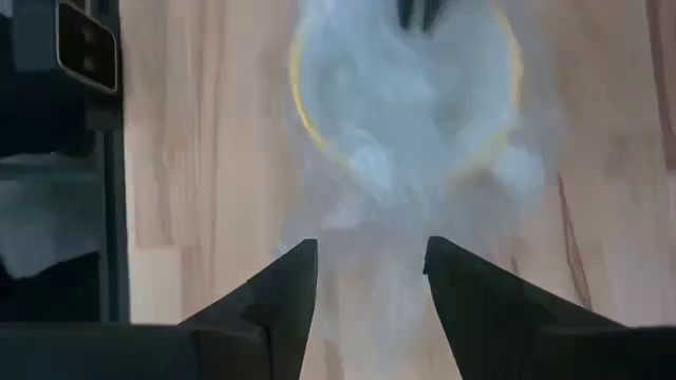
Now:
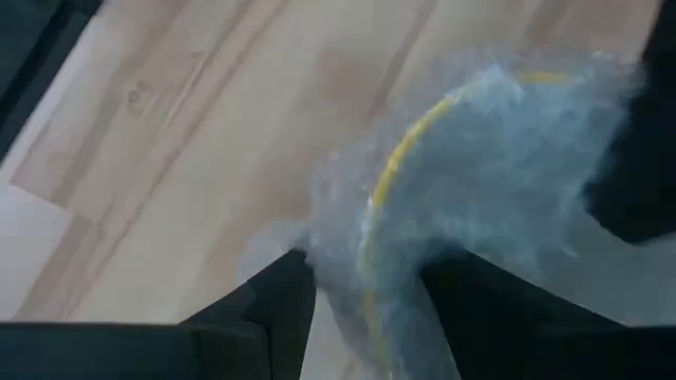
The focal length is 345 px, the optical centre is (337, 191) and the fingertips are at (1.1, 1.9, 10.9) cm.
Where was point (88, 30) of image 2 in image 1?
[126, 136]
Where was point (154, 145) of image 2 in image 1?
[198, 180]
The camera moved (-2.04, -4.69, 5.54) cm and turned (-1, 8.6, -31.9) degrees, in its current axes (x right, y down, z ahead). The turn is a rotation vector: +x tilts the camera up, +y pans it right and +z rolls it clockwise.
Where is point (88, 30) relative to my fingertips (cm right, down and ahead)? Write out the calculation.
Match in image 1: (126, 136)
Lens distortion: small
Corrected for the turn = (126, 136) rotated by (1, -8.6, 31.9) degrees = (121, -5)
Disparity in y = -5 - 30 = -35 px
Pixels from centre = -5 - 191 = -196 px
Depth = (focal length · move down - pixels from centre · move ahead) / disparity = (345 · (-4.69) - (-196) · 5.54) / (-35) = (-1618.05 - (-1085.84)) / (-35) = -532.21 / (-35) = 15.2 cm
Right of the camera ≈ -11.2 cm
Down from the camera ≈ -7.2 cm
Offset = (right, down, depth) - fingertips = (-11.2, -7.2, 15.2) - (1.1, 1.9, 10.9) = (-12.3, -9.1, 4.3) cm
Would the fingertips close on that exact spot? no
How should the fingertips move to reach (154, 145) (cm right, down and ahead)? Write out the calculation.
Match in image 1: (198, 180)
Lens distortion: small
Corrected for the turn = (198, 180) rotated by (1, -8.6, 31.9) degrees = (167, 81)
Disparity in y = 81 - 145 = -64 px
Pixels from centre = 81 - 191 = -110 px
Depth = (focal length · move down - pixels from centre · move ahead) / disparity = (345 · (-4.69) - (-110) · 5.54) / (-64) = (-1618.05 - (-609.4)) / (-64) = -1008.65 / (-64) = 15.8 cm
Right of the camera ≈ -8.5 cm
Down from the camera ≈ -2.2 cm
Offset = (right, down, depth) - fingertips = (-8.5, -2.2, 15.8) - (1.1, 1.9, 10.9) = (-9.6, -4.1, 4.9) cm
Would the fingertips close on that exact spot? no
